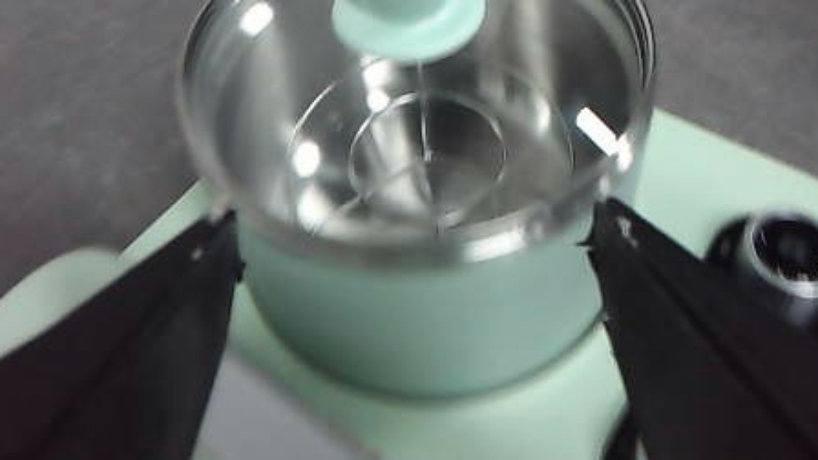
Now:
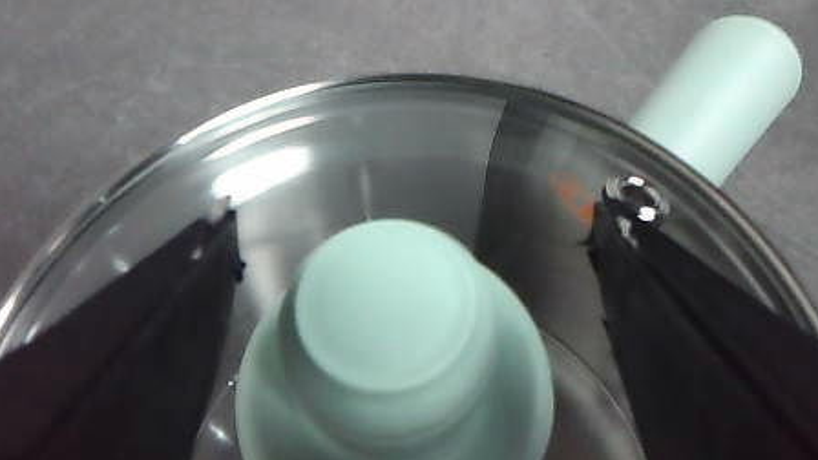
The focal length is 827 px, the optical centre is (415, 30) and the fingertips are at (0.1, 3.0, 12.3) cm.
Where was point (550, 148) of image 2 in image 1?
out of view
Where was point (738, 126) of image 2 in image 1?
out of view
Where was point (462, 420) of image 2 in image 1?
out of view
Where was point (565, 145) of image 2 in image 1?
out of view
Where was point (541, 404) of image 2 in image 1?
[476, 10]
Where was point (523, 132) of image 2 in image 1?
out of view
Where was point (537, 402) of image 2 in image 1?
[474, 9]
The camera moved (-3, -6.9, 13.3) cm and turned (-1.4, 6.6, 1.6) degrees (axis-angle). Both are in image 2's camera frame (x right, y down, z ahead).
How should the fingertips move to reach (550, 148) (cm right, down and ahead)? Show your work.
In image 1: out of view, so can't triangulate
Depth by eye ≈ 19.2 cm
Right of the camera = (x - centre x) * depth / focal length = (550 - 415) * 19.2 / 827 = 3.1 cm
Down from the camera = (y - centre y) * depth / focal length = (148 - 30) * 19.2 / 827 = 2.7 cm
Offset = (right, down, depth) - fingertips = (3.1, 2.7, 19.2) - (0.1, 3.0, 12.3) = (3.0, -0.3, 6.9) cm
Between the fingers? no
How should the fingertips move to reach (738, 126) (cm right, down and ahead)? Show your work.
In image 1: out of view, so can't triangulate
Depth by eye ≈ 22.6 cm
Right of the camera = (x - centre x) * depth / focal length = (738 - 415) * 22.6 / 827 = 8.8 cm
Down from the camera = (y - centre y) * depth / focal length = (126 - 30) * 22.6 / 827 = 2.6 cm
Offset = (right, down, depth) - fingertips = (8.8, 2.6, 22.6) - (0.1, 3.0, 12.3) = (8.7, -0.4, 10.3) cm
Between the fingers? no
